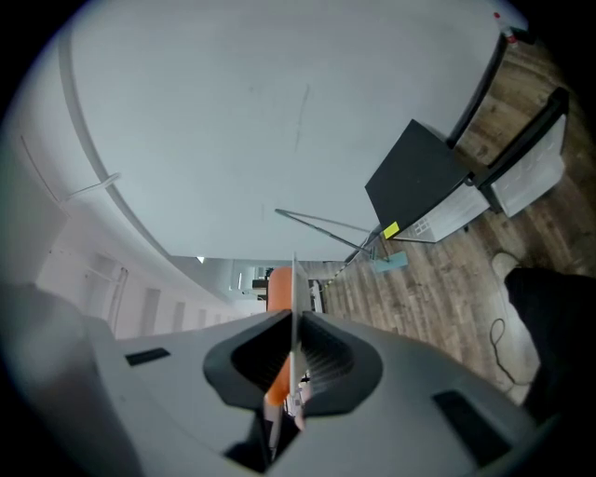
Q1. How far from the camera would you say pixel (277,224) is in inches? Leave out the unit.
A1. 38.6

Q2. How far away does pixel (317,190) sit from the point where this was shot in inches? Leave out the unit.
A2. 30.1

Q3. Quick one: depth of pixel (215,293) in inches? Leave out the unit.
A3. 112.6

Q4. Find the depth of pixel (170,252). [inches] Leave out the unit.
A4. 44.9

Q5. From where this photo was taken, how far away is pixel (365,270) in inches? Leave out the unit.
A5. 52.6

